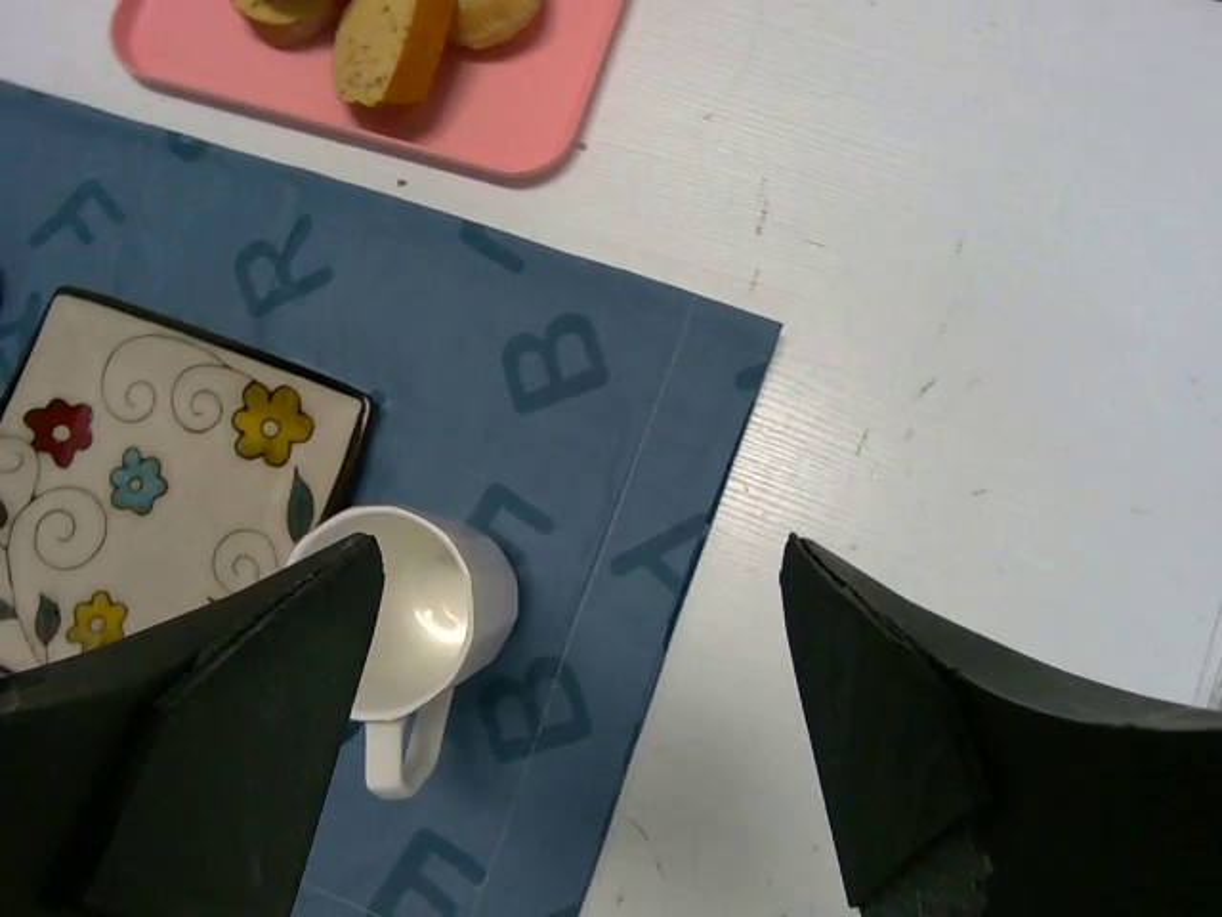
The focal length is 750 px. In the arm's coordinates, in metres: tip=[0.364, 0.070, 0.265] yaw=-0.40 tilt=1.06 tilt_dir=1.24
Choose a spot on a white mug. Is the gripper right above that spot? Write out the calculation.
White mug: at (447, 612)
Spot straight below the gripper: (650, 579)
Gap right in the image: about -0.095 m
Gap up in the image: about -0.017 m
Image right, in the arm's axes = (cos(yaw), sin(yaw)) = (cos(-0.40), sin(-0.40)) = (0.921, -0.389)
Image up, in the arm's axes = (-sin(yaw), cos(yaw)) = (0.389, 0.921)
Move = gap right * image right + gap up * image up = -0.095 * (0.921, -0.389) + (-0.017) * (0.389, 0.921) = (-0.094, 0.021) m
Goal = tip + move = (0.364, 0.070) + (-0.094, 0.021) = (0.270, 0.091) m
Distance to move = sqrt((-0.094)^2 + 0.021^2) = 0.096 m
Lined up (within 0.02 m)? 0.096 >= 0.02, so no
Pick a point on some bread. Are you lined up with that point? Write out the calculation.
Bread: at (388, 39)
Spot straight below the gripper: (650, 579)
Gap right in the image: about -0.138 m
Gap up in the image: about 0.282 m
Image right, in the arm's axes = (cos(yaw), sin(yaw)) = (cos(-0.40), sin(-0.40)) = (0.921, -0.389)
Image up, in the arm's axes = (-sin(yaw), cos(yaw)) = (0.389, 0.921)
Move = gap right * image right + gap up * image up = -0.138 * (0.921, -0.389) + 0.282 * (0.389, 0.921) = (-0.017, 0.313) m
Goal = tip + move = (0.364, 0.070) + (-0.017, 0.313) = (0.347, 0.383) m
Distance to move = sqrt((-0.017)^2 + 0.313^2) = 0.313 m
Lined up (within 0.02 m)? 0.313 >= 0.02, so no
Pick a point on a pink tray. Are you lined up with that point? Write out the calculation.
Pink tray: at (503, 113)
Spot straight below the gripper: (650, 579)
Gap right in the image: about -0.086 m
Gap up in the image: about 0.265 m
Image right, in the arm's axes = (cos(yaw), sin(yaw)) = (cos(-0.40), sin(-0.40)) = (0.921, -0.389)
Image up, in the arm's axes = (-sin(yaw), cos(yaw)) = (0.389, 0.921)
Move = gap right * image right + gap up * image up = -0.086 * (0.921, -0.389) + 0.265 * (0.389, 0.921) = (0.024, 0.278) m
Goal = tip + move = (0.364, 0.070) + (0.024, 0.278) = (0.388, 0.348) m
Distance to move = sqrt(0.024^2 + 0.278^2) = 0.279 m
Lined up (within 0.02 m)? 0.279 >= 0.02, so no
